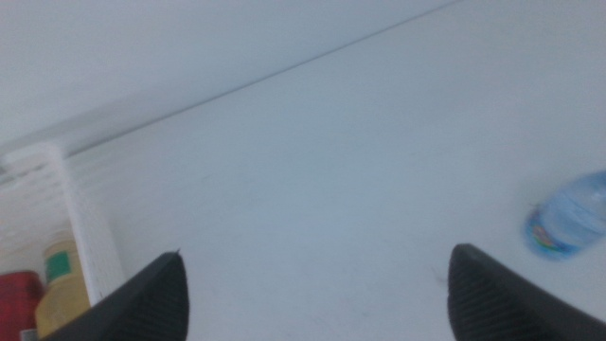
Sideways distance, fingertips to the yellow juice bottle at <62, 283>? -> Close to 24.9 cm left.
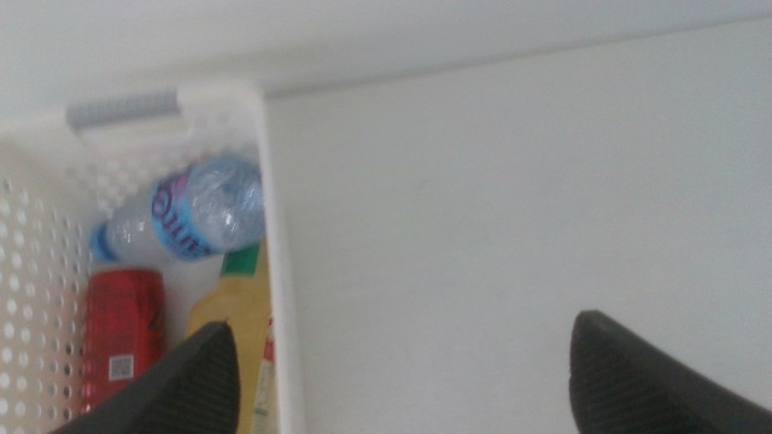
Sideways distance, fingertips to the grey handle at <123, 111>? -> Close to 17.6 cm left.
